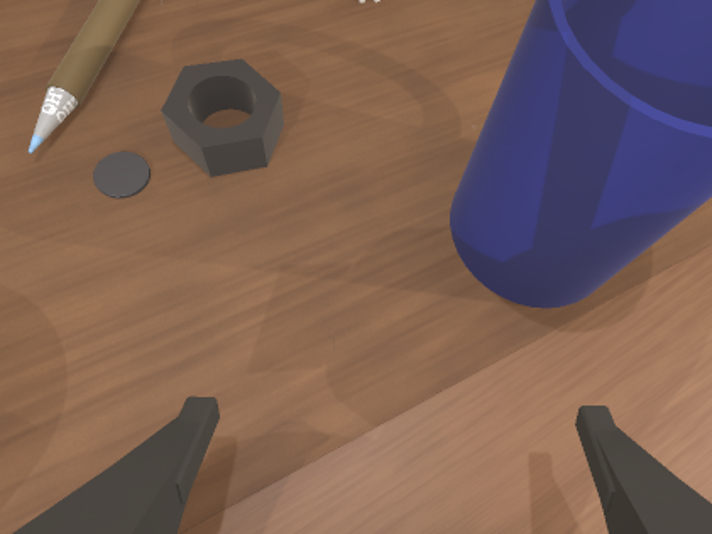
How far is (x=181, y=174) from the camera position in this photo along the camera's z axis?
23.1cm

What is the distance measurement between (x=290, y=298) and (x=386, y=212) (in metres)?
0.053

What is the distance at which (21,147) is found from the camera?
0.231 metres

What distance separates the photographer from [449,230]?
0.745 feet

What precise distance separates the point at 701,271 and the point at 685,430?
70mm

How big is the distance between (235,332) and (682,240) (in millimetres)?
189

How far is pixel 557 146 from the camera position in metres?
0.138

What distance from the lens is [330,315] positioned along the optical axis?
0.211 metres

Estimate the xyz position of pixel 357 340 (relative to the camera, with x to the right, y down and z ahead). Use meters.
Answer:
(0.001, 0.027, 0.208)

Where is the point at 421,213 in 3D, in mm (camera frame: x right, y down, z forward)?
(27, -22, 229)

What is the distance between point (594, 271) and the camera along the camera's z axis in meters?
0.181

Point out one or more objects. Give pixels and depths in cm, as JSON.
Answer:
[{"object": "nut", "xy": [215, 97], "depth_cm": 23.5}, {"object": "mug", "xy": [604, 149], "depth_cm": 12.8}, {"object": "coin", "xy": [122, 174], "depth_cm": 22.7}, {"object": "marker", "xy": [93, 44], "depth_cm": 23.8}]

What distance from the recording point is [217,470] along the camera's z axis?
0.189m

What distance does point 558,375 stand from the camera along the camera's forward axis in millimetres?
207
